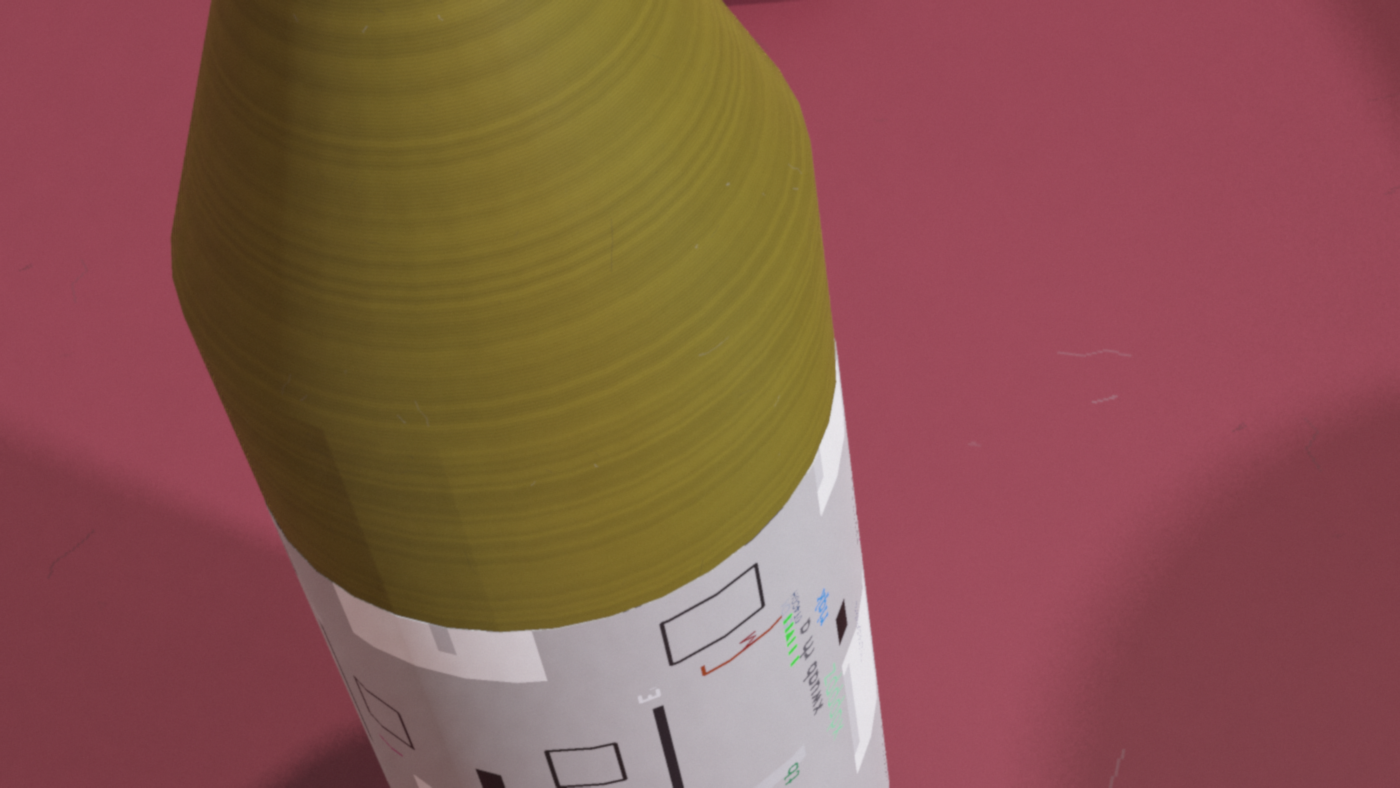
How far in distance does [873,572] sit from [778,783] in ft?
0.461

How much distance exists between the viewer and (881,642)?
45.1cm

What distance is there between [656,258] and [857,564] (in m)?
0.089

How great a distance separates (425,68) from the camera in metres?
0.233

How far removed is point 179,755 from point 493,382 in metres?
0.231

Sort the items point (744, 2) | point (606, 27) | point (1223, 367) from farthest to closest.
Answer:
point (744, 2) > point (1223, 367) > point (606, 27)

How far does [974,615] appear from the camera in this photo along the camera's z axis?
45.2 cm

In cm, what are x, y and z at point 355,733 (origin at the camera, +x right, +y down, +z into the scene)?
(-6.6, 6.5, 45.2)

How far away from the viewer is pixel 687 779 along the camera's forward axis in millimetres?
310

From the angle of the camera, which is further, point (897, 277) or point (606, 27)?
point (897, 277)

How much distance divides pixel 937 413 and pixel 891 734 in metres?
0.077

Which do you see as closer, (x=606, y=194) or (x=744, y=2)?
(x=606, y=194)

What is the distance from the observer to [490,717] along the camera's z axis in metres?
0.295

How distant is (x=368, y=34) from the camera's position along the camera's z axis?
0.759 feet

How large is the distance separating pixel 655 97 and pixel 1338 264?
0.941 ft

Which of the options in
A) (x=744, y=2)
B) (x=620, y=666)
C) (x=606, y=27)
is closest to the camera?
(x=606, y=27)

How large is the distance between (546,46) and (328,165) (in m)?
0.026

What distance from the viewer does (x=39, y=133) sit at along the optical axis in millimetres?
574

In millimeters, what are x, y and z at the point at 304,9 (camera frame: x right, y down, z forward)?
(-39, -38, 233)

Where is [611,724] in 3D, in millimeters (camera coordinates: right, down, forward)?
(-11, 42, 296)

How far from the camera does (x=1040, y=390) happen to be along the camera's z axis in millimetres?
485

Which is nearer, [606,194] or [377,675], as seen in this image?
[606,194]

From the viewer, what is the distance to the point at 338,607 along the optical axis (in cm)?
29.3
